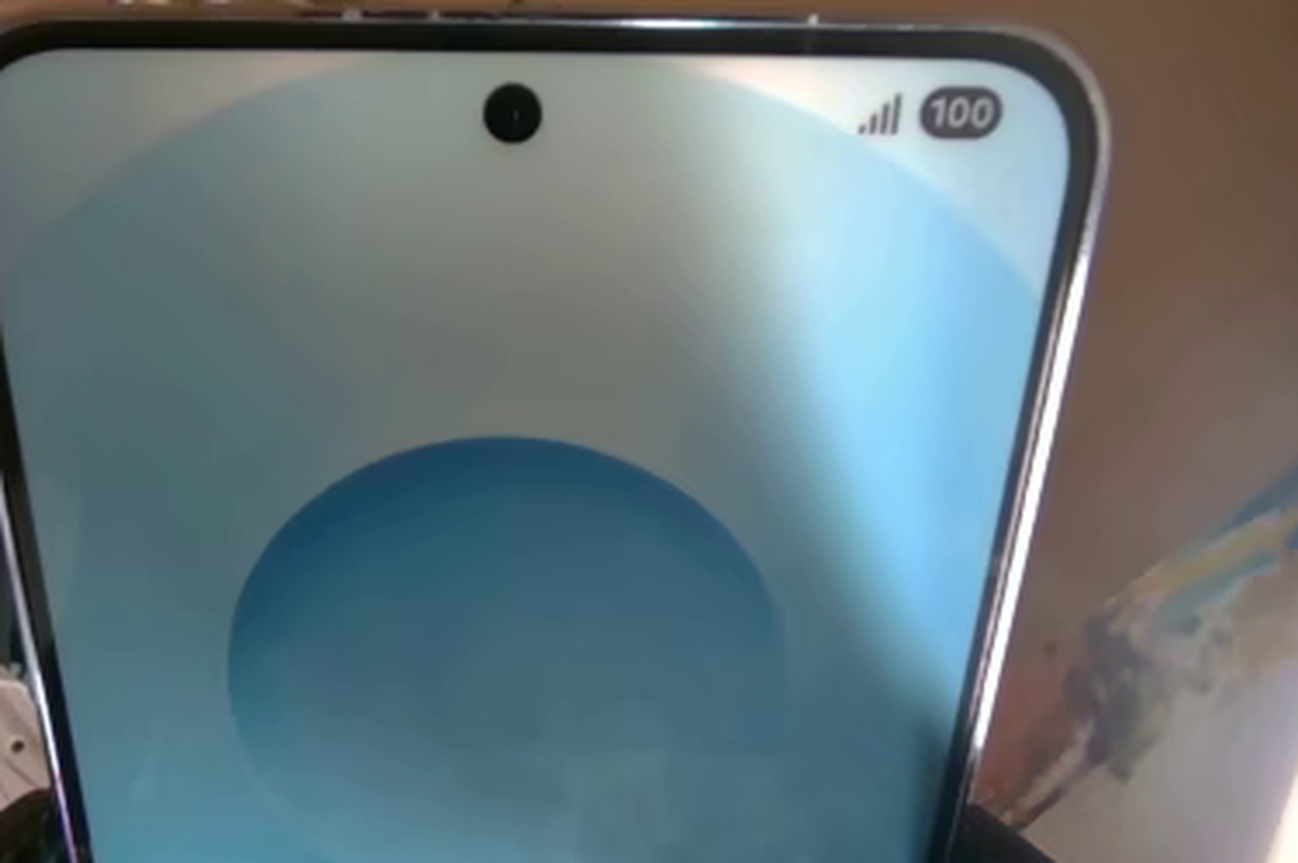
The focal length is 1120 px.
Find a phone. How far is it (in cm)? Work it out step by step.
Location: (519, 326)
Edge pixels: (12, 543), (1023, 543)
Apparent size = 1023 - 12 = 1011 px
True size ≈ 7.2 cm
Distance from the camera = focal length * true size / apparent size = 1120 * 7.2 / 1011 = 8.0 cm
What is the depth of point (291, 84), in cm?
6.9
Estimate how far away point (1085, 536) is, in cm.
90.6
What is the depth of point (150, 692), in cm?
8.3
